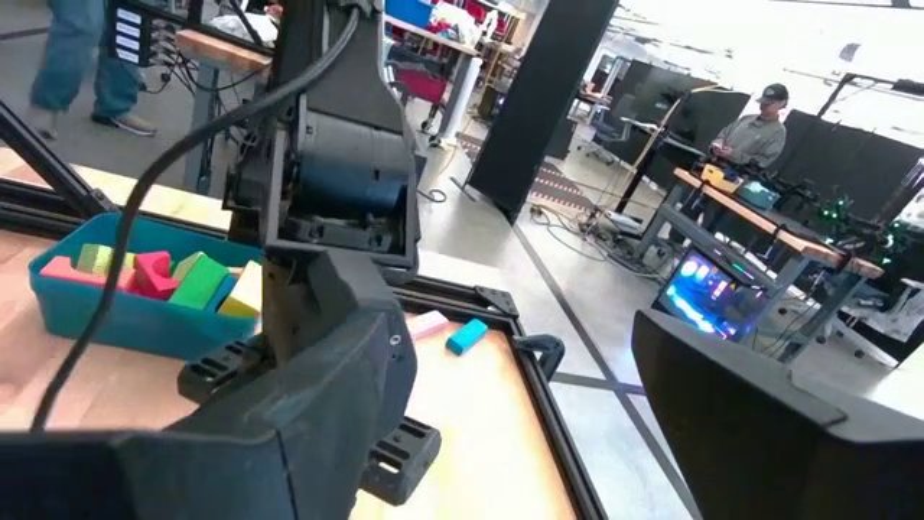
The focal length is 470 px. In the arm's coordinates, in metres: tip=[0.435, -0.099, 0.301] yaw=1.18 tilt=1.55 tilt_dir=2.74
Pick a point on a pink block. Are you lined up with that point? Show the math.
Pink block: pixel (155, 286)
Going straight down, the gripper lands: below the picture
Offset right in the picture ≈ -0.224 m
Offset up in the picture ≈ 0.287 m
Picture right, in the arm's axes = (cos(yaw), sin(yaw)) = (cos(1.18), sin(1.18)) = (0.381, 0.925)
Picture up, in the arm's axes = (-sin(yaw), cos(yaw)) = (-0.925, 0.381)
Move = offset right × picture right + offset up × picture up = -0.224 × (0.381, 0.925) + 0.287 × (-0.925, 0.381) = (-0.351, -0.098) m
New position = tip + move = (0.435, -0.099) + (-0.351, -0.098) = (0.084, -0.197) m
Distance to move = √((-0.351)² + (-0.098)²) = 0.364 m
Lined up (within 0.02 m)? 0.364 ≥ 0.02, so no
